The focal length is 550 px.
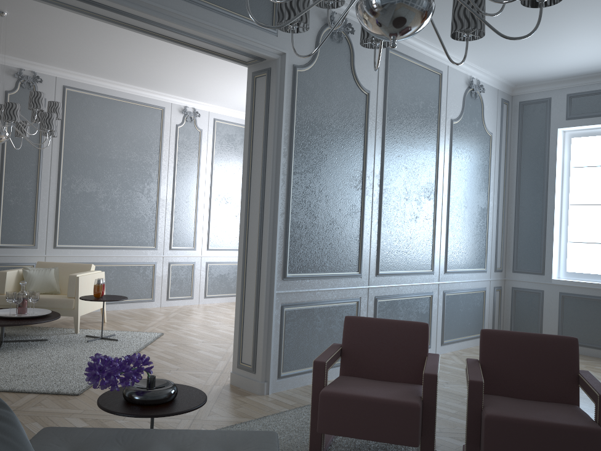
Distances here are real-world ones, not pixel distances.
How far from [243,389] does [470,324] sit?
2711mm

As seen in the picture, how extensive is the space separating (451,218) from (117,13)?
3438 millimetres

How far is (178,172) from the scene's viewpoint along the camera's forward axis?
723 centimetres

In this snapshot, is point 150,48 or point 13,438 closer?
point 13,438

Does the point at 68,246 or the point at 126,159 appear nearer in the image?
the point at 68,246

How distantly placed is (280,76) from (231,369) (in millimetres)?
2176

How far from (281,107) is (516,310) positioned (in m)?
3.70

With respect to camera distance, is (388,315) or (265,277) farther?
(388,315)

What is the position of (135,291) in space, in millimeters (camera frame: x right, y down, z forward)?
(-2059, 819, 6845)

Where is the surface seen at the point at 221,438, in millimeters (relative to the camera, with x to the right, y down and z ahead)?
(-263, 708, 1827)

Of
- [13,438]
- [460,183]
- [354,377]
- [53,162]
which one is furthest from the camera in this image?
[53,162]

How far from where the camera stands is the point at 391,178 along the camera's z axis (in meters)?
4.45

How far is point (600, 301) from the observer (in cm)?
525

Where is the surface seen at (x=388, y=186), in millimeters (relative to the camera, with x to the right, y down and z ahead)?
(711, -312, 4416)

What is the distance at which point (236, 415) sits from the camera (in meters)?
3.14

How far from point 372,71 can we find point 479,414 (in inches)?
109

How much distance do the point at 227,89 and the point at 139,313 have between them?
2.89 metres

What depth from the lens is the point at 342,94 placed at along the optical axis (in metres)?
4.00

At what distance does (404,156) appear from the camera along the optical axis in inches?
179

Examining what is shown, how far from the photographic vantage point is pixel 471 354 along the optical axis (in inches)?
201

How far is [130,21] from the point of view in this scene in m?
3.03

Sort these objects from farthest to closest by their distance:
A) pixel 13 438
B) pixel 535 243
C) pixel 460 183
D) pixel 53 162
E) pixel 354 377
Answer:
pixel 53 162
pixel 535 243
pixel 460 183
pixel 354 377
pixel 13 438

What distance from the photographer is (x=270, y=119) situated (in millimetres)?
3588
